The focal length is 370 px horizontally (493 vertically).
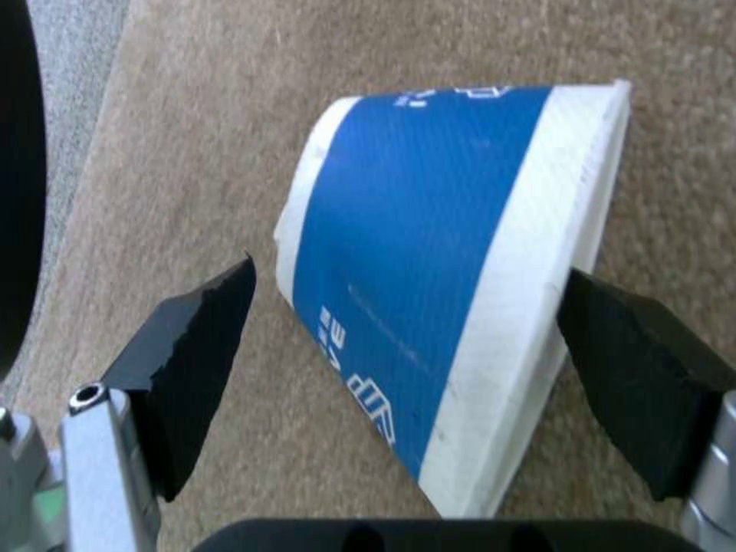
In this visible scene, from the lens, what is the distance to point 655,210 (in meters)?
0.105

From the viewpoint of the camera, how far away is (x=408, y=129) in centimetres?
13.1

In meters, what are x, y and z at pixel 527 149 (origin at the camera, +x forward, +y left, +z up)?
(0.104, -0.045, 0.027)

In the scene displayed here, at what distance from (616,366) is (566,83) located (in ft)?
0.240

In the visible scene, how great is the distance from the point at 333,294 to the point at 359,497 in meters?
0.060

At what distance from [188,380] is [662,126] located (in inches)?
5.53

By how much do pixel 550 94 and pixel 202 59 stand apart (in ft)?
0.785

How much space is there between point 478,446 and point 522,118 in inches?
2.84

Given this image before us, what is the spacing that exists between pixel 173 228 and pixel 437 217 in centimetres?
20.2

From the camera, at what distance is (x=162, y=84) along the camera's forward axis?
0.939 ft

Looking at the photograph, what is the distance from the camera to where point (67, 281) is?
321 millimetres

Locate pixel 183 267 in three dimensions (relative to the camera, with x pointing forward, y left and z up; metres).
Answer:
(0.234, 0.118, 0.004)

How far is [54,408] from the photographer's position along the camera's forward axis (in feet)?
0.969

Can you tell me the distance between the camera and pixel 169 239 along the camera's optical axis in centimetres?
24.8

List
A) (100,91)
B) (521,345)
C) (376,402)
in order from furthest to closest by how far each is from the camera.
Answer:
(100,91), (376,402), (521,345)

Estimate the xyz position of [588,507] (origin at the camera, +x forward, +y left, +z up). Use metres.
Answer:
(0.105, -0.063, -0.050)

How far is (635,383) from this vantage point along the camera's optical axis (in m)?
0.083

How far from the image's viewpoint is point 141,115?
11.72 inches

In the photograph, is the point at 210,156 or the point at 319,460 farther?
the point at 210,156

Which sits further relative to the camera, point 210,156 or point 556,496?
point 210,156

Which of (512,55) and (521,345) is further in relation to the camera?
(512,55)

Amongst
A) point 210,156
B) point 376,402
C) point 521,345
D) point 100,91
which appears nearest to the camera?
point 521,345

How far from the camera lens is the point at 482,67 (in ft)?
0.461
